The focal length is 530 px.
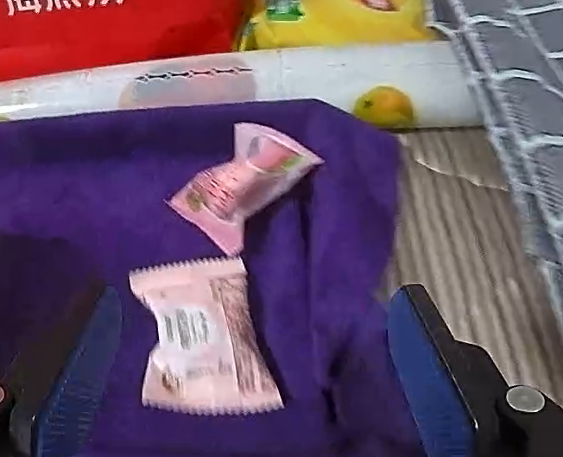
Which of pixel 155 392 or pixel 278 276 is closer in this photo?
pixel 155 392

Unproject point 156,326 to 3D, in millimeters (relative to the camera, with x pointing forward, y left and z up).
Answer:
(232, 55, -45)

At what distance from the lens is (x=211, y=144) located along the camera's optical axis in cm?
29.6

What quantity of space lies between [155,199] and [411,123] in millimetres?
159

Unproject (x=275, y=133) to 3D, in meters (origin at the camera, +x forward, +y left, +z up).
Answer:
(0.276, 0.003, 0.050)

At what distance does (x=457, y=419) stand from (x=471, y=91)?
0.905 feet

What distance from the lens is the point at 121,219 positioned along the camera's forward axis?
0.279 m

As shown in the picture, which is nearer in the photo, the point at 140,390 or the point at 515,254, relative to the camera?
the point at 140,390

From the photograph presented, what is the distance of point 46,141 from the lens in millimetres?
300

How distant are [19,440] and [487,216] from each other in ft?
0.876

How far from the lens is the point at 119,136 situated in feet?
0.981

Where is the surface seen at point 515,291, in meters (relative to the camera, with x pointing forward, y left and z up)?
(0.247, -0.116, -0.034)

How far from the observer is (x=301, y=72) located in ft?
1.010

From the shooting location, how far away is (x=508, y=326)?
23.4cm

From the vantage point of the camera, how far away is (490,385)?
75mm

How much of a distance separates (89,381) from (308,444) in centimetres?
10.9

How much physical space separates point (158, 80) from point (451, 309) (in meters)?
0.210

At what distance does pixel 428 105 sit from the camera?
311 millimetres

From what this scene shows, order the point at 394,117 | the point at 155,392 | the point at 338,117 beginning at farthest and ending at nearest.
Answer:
the point at 394,117 → the point at 338,117 → the point at 155,392

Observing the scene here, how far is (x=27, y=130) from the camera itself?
29.8 cm

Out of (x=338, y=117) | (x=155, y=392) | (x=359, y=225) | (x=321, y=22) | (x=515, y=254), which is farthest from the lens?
(x=321, y=22)

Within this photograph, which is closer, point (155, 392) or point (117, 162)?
point (155, 392)

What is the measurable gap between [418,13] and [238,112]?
0.173 meters
